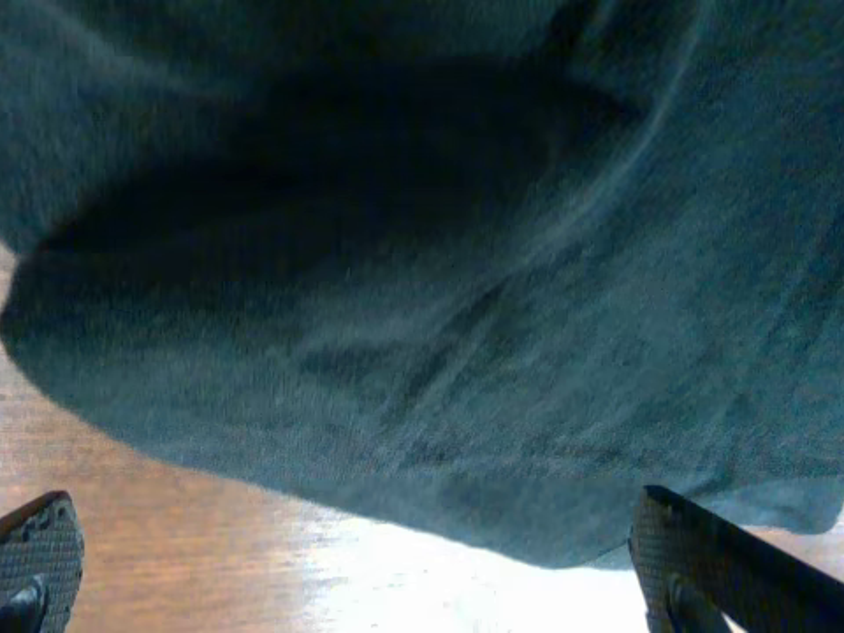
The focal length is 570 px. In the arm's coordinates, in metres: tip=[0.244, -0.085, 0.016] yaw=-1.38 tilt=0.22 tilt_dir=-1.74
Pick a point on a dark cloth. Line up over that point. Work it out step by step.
Dark cloth: pixel (461, 248)
Spot straight below the gripper: (333, 433)
Gap right in the image ≈ 0.022 m
Gap up in the image ≈ 0.039 m
Image right, in the arm's axes = (cos(yaw), sin(yaw)) = (cos(-1.38), sin(-1.38)) = (0.190, -0.982)
Image up, in the arm's axes = (-sin(yaw), cos(yaw)) = (0.982, 0.190)
Move = gap right × image right + gap up × image up = 0.022 × (0.190, -0.982) + 0.039 × (0.982, 0.190) = (0.042, -0.014) m
New position = tip + move = (0.244, -0.085) + (0.042, -0.014) = (0.286, -0.099) m
Length of the move = √(0.042² + (-0.014)²) = 0.044 m
Lined up before moving (within 0.02 m)? 0.044 ≥ 0.02, so no
